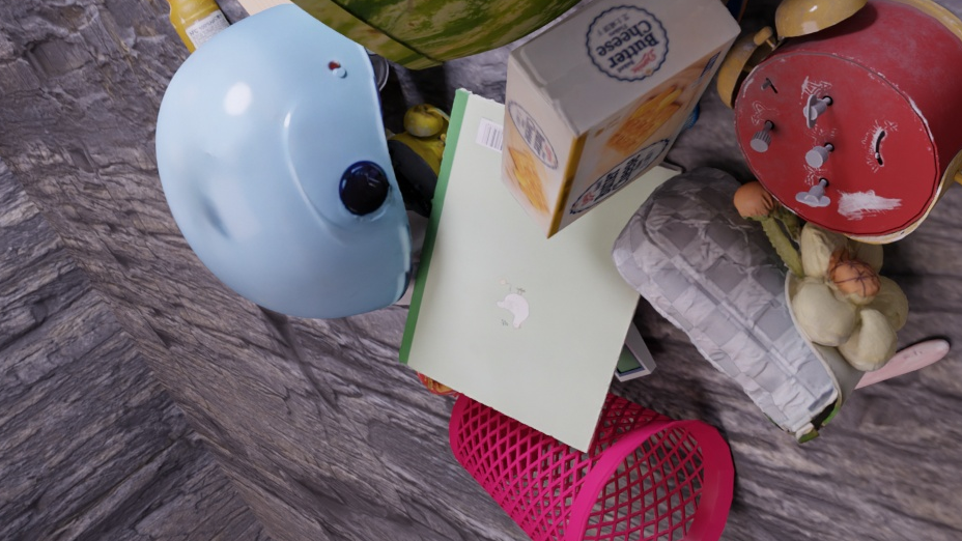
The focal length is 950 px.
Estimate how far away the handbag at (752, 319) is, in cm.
58.9
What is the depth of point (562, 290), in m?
0.734
